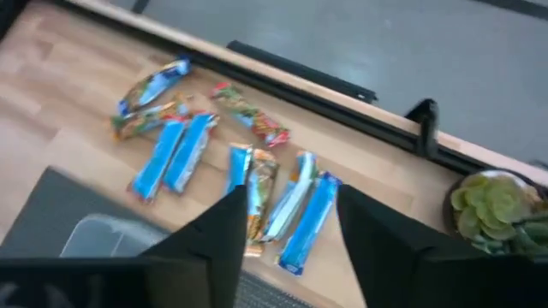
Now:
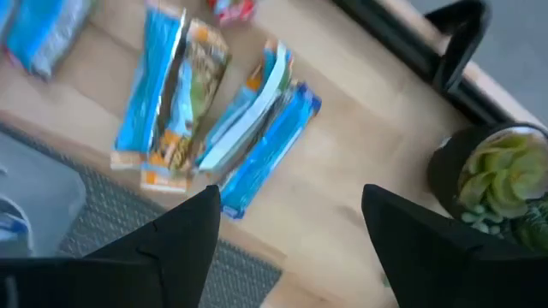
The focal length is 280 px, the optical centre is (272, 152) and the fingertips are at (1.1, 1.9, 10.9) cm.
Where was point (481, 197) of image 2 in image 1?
[478, 228]
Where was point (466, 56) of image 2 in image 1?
[430, 131]
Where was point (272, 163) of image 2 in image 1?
[316, 227]
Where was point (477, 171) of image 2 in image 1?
[461, 207]
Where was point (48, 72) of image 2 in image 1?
[182, 191]
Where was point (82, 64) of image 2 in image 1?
[197, 184]
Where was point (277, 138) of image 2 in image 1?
[316, 209]
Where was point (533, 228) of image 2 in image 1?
[525, 246]
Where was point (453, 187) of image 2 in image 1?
[453, 225]
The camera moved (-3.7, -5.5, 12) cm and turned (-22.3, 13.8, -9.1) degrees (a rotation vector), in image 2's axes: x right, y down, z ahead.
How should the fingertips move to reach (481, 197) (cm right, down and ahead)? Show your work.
Same point in image 1: (478, 228)
Lens distortion: small
Corrected for the turn = (478, 228) rotated by (22.3, -13.8, 9.1) degrees = (378, 136)
Shift in x = 378 - 481 = -103 px
Pixels from centre = 378 - 272 = 106 px
Depth = (focal length · move right - pixels from centre · move ahead) / shift = (280 · (-3.7) - 106 · 12) / (-103) = (-1036 - 1272) / (-103) = -2308 / (-103) = 22.4 cm
Right of the camera ≈ 17.0 cm
Down from the camera ≈ 3.6 cm
Offset = (right, down, depth) - fingertips = (17.0, 3.6, 22.4) - (1.1, 1.9, 10.9) = (15.9, 1.7, 11.5) cm
Would the fingertips close on that exact spot? no
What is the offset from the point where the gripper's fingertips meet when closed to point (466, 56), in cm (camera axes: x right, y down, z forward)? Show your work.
Same point in image 1: (430, 131)
Lens distortion: small
Corrected for the turn = (430, 131) rotated by (22.3, -13.8, 9.1) degrees = (370, 42)
Shift in x = 370 - 466 = -96 px
Pixels from centre = 370 - 272 = 98 px
Depth = (focal length · move right - pixels from centre · move ahead) / shift = (280 · (-3.7) - 98 · 12) / (-96) = (-1036 - 1176) / (-96) = -2212 / (-96) = 23.0 cm
Right of the camera ≈ 16.1 cm
Down from the camera ≈ -8.1 cm
Offset = (right, down, depth) - fingertips = (16.1, -8.1, 23.0) - (1.1, 1.9, 10.9) = (15.0, -10.0, 12.1) cm
Would the fingertips close on that exact spot? no
